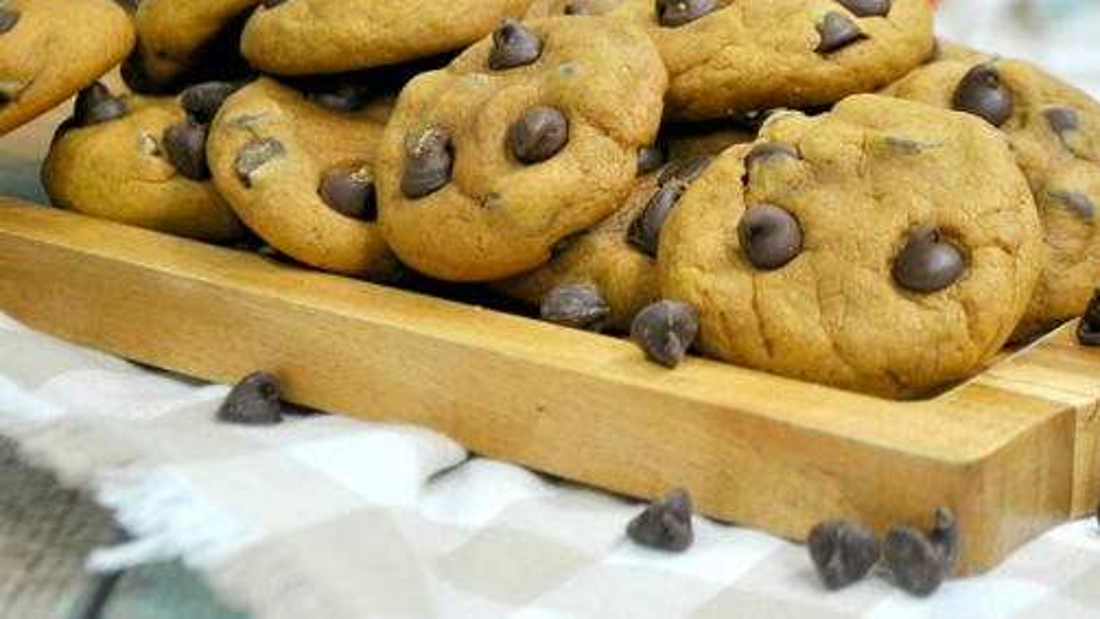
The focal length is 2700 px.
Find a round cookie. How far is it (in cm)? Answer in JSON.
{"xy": [856, 248], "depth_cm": 43.5}
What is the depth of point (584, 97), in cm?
45.6
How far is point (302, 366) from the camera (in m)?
0.459
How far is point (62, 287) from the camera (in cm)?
48.8
